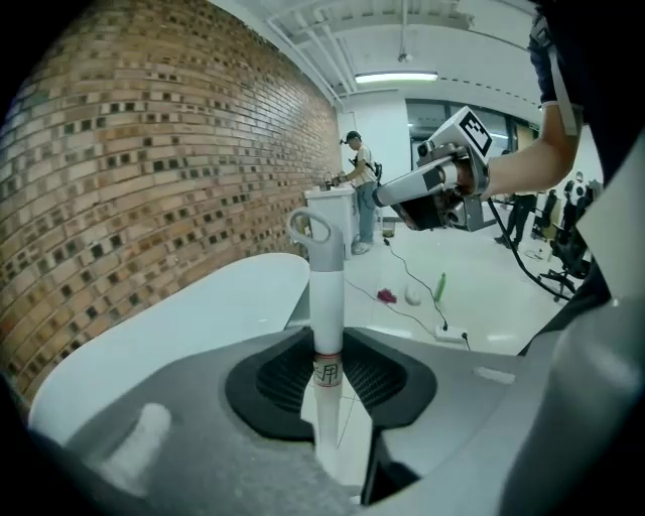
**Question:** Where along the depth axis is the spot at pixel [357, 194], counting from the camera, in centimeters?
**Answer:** 182.7 cm

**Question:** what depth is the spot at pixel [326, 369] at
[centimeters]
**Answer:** 9.8 cm

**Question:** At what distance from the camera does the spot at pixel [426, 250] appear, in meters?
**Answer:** 1.759 m

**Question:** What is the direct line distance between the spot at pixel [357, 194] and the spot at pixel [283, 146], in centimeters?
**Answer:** 102.8 cm

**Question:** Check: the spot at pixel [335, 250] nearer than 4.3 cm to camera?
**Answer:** no

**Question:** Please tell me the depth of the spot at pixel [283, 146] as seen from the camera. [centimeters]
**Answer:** 119.7 cm

